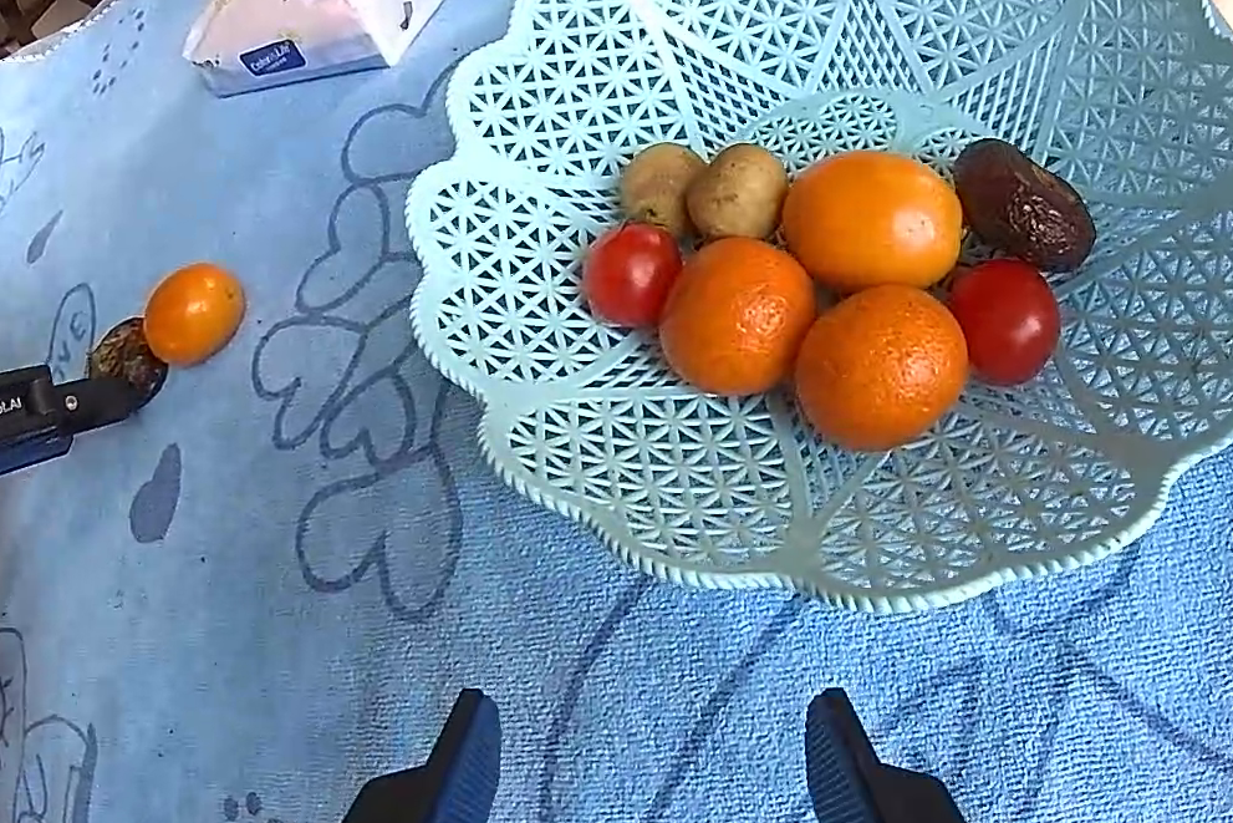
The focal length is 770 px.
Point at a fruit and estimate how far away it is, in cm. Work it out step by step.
Position in the image: (879, 366)
Endpoints: (827, 311), (932, 423)
Size in the image = √((932 - 827)² + (423 - 311)²) = 154 px
True size ≈ 3.2 cm
Distance from the camera = focal length · true size / size in the image = 770 · 3.2 / 154 = 16.0 cm
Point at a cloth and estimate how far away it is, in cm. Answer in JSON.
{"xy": [235, 608], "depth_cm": 21.9}
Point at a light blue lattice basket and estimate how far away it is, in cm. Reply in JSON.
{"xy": [920, 8], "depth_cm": 18.1}
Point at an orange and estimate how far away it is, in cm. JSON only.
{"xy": [865, 216], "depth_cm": 15.8}
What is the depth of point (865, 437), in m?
0.158
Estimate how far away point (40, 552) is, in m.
0.258
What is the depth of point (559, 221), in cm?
20.3
